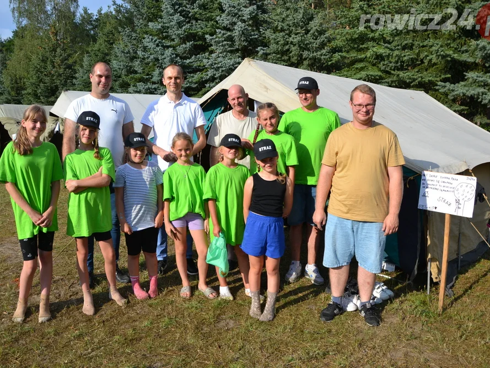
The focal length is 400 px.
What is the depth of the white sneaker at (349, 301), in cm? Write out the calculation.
Edge pixels: (347, 292), (347, 311)
Actual span across the view: about 16.6 cm
Span in pixels = 311 - 292 = 19 px
Distance from the camera = focal length * actual span / span in pixels = 400 * 16.6 / 19 = 349.5 cm
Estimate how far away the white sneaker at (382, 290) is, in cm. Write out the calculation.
Edge pixels: (374, 286), (393, 296)
Actual span across the view: about 20.5 cm
Span in pixels = sqrt((393 - 374)^2 + (296 - 286)^2) = 21 px
Distance from the camera = focal length * actual span / span in pixels = 400 * 20.5 / 21 = 390.5 cm
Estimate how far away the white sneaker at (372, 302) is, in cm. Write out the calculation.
Edge pixels: (356, 307), (381, 299)
Actual span across the view: about 23.3 cm
Span in pixels = sqrt((381 - 356)^2 + (307 - 299)^2) = 26 px
Distance from the camera = focal length * actual span / span in pixels = 400 * 23.3 / 26 = 358.5 cm
